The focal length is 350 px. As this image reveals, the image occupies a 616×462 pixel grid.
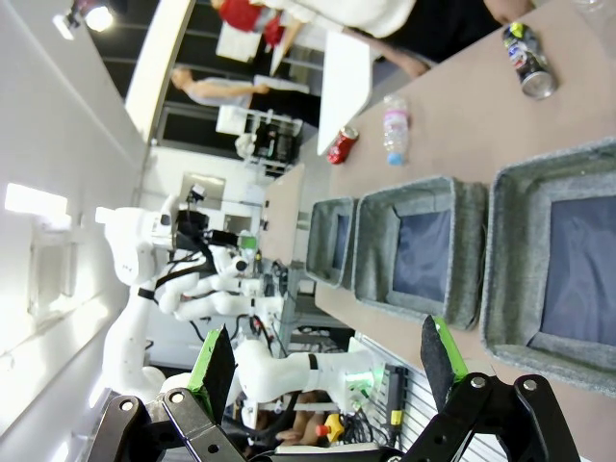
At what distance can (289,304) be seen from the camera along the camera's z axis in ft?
6.576

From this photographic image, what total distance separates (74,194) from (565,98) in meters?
3.624

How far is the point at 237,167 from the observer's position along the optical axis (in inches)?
244.77

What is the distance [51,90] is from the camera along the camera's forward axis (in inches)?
79.17

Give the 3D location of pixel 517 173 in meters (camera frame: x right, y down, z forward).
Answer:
(0.246, -0.076, 0.354)

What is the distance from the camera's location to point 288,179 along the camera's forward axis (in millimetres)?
2356

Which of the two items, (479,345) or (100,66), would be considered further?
(100,66)

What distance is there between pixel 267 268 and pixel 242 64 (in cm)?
489.8

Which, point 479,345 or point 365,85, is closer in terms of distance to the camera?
point 479,345

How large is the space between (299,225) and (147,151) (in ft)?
16.348

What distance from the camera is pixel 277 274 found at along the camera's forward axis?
7.126ft

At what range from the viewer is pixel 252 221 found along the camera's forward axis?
6088 mm

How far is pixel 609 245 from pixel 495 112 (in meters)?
0.292

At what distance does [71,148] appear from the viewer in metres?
2.663

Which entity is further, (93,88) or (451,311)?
(93,88)

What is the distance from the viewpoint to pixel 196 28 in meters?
5.709

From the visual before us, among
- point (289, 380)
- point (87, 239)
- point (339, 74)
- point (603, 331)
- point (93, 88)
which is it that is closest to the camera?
point (603, 331)

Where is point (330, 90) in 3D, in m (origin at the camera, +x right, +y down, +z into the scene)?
(0.133, -0.798, 1.782)

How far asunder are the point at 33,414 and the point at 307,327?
2.307m

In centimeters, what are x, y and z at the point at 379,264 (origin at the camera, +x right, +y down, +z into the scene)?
(15.3, 5.1, 72.1)

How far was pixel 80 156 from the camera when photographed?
2.924 m

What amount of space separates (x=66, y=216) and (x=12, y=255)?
1.011m

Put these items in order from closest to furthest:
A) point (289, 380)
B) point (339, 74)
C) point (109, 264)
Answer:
point (289, 380) → point (339, 74) → point (109, 264)
